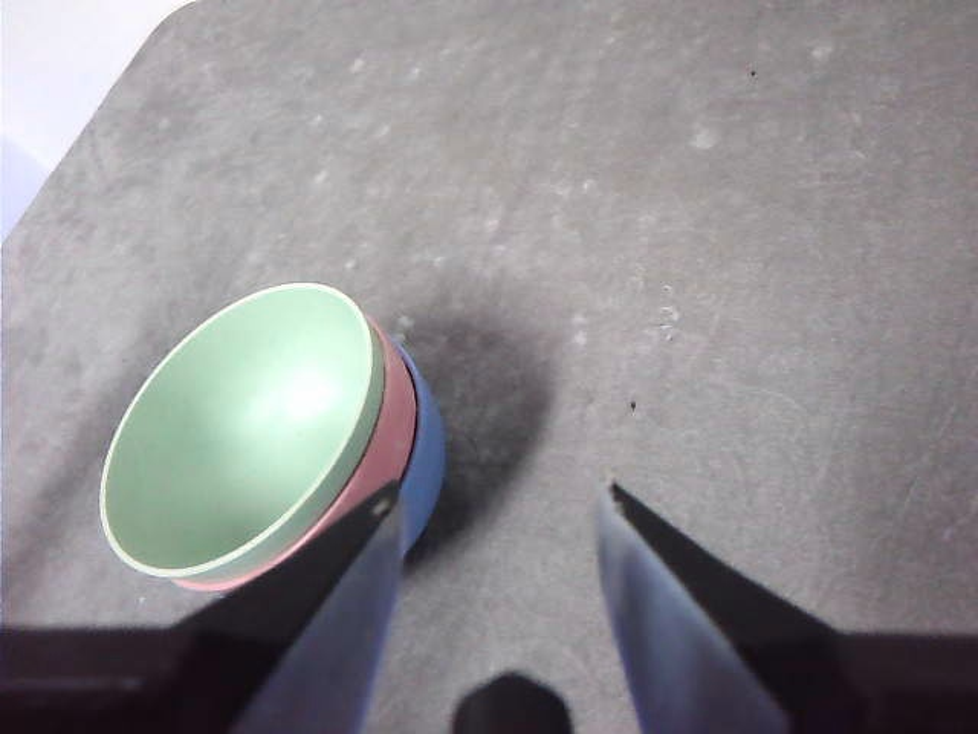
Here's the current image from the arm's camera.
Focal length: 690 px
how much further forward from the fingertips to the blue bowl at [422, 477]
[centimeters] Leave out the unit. 16.4
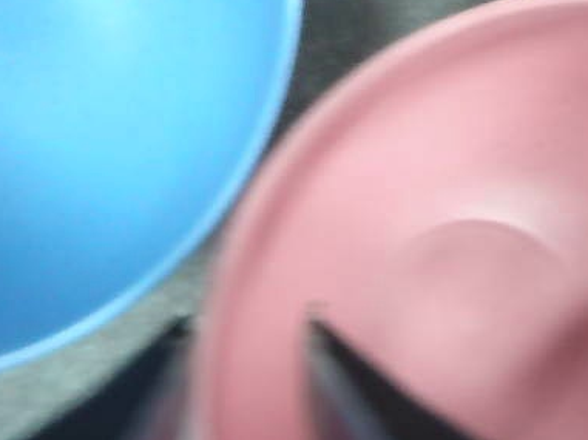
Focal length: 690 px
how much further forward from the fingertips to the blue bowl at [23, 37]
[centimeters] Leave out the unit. 7.6
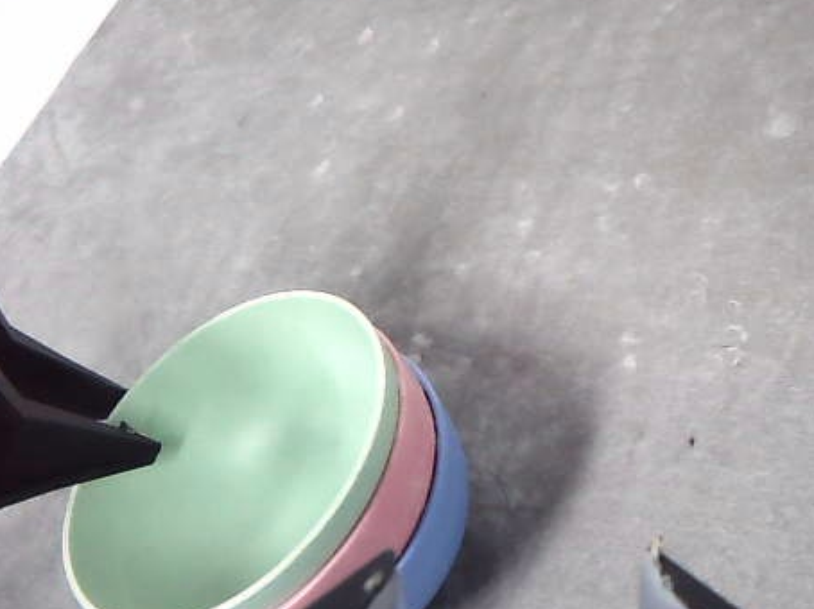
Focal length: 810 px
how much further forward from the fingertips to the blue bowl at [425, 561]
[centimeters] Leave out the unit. 15.3
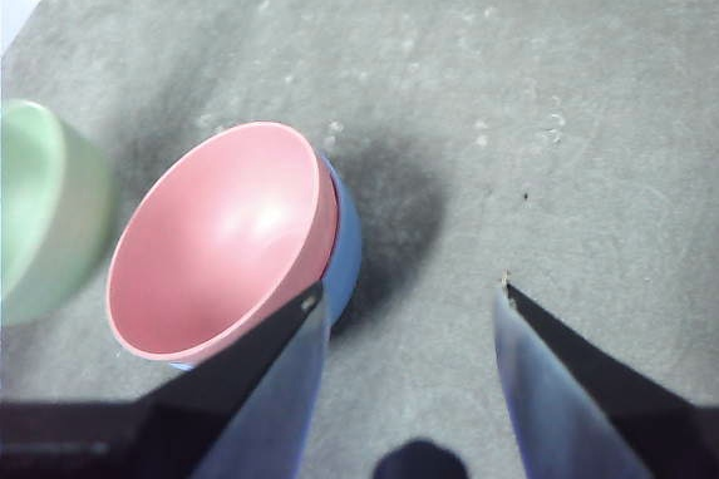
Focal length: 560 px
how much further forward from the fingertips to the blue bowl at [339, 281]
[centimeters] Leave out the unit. 15.5
